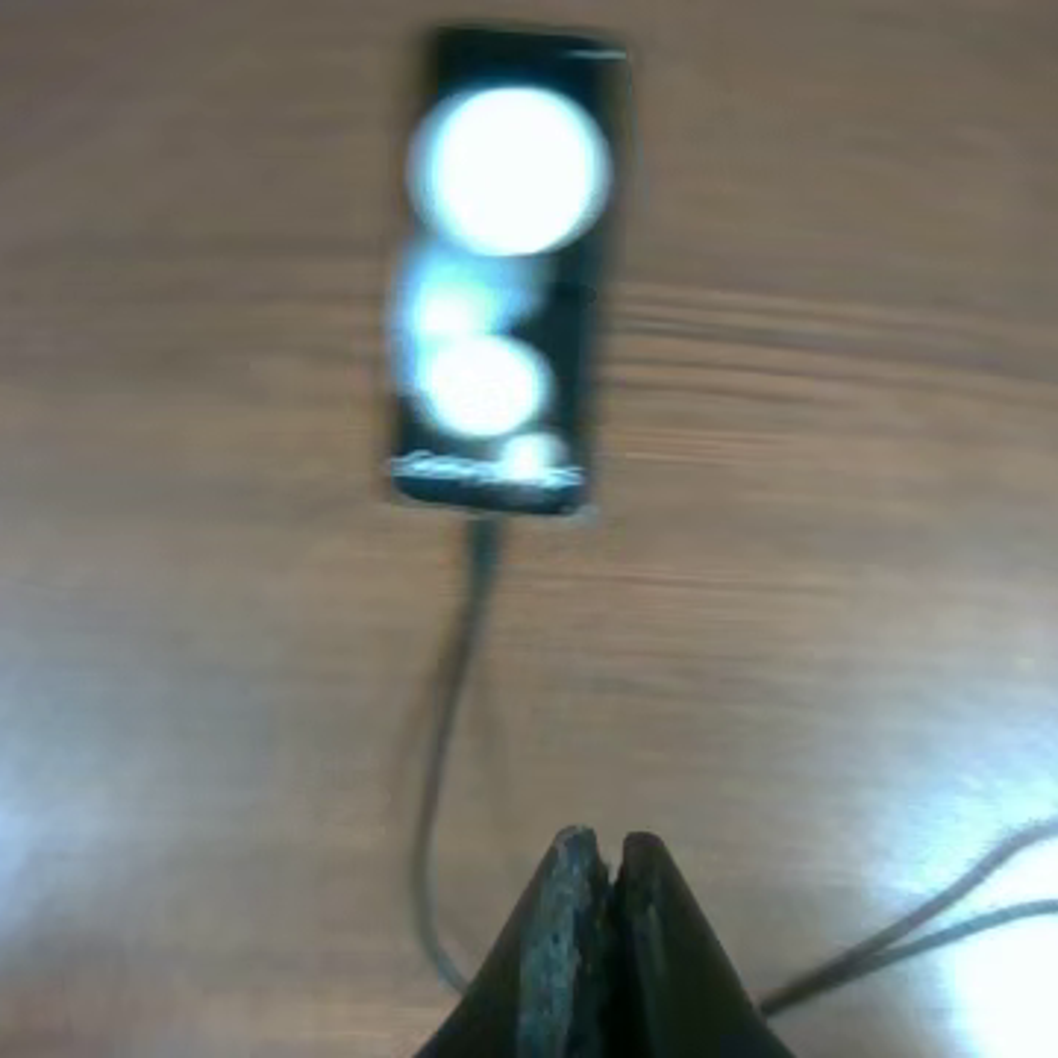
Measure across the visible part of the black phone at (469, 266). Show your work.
True span ~ 7.2 cm
Edge pixels: (397, 260), (599, 279)
Apparent span = sqrt((599 - 397)**2 + (279 - 260)**2) = 203 px
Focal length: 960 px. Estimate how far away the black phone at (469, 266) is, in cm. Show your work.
Distance = focal length * true span / apparent span = 960 * 7.2 / 203 = 34.0 cm
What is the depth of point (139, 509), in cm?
34.5
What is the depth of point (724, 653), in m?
0.348
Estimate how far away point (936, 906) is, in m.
0.353
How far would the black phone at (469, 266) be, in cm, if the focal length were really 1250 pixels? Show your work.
Distance = focal length * true span / apparent span = 1250 * 7.2 / 203 = 44.3 cm
